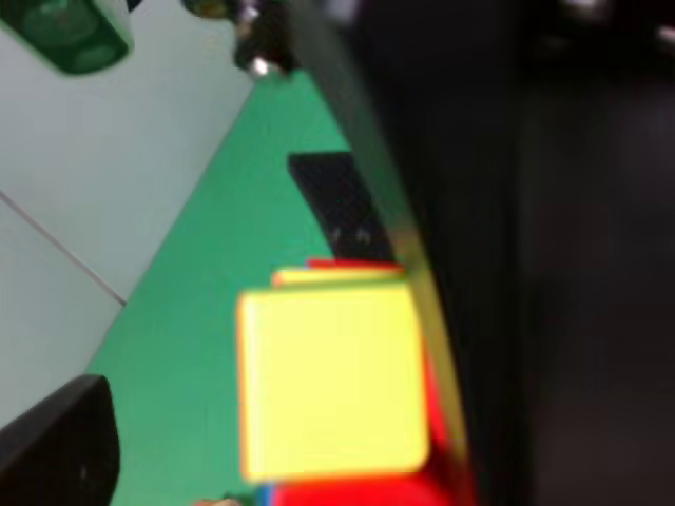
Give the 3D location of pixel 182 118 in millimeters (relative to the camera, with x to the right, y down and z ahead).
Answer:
(-155, -134, 621)

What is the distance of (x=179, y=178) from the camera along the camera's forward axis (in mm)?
622

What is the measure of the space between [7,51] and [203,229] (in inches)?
8.28

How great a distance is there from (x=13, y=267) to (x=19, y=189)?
60 millimetres

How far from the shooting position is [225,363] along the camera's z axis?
0.492 m

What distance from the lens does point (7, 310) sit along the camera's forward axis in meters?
0.490

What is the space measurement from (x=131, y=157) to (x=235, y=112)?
14.6 centimetres

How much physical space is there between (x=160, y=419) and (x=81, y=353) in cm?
11.2

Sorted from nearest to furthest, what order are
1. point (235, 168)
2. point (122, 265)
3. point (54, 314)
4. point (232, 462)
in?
point (232, 462), point (54, 314), point (122, 265), point (235, 168)

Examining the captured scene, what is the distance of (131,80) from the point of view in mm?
569

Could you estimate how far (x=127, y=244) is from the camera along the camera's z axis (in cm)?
57.6

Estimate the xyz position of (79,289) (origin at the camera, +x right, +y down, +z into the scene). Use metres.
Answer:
(-0.221, 0.027, 0.541)

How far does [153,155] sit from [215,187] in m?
0.066

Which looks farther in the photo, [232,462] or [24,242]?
[24,242]

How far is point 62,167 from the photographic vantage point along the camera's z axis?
52.0 centimetres

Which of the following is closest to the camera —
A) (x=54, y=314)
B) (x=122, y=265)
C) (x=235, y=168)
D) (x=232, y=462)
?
(x=232, y=462)

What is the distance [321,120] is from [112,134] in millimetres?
195

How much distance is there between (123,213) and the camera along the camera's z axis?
22.51 inches

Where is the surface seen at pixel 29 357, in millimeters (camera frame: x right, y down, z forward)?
(-246, 79, 506)

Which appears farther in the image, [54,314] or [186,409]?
[54,314]

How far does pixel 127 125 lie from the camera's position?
1.867 ft

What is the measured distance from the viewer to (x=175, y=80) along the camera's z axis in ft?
2.004

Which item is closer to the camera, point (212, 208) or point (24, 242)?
point (24, 242)
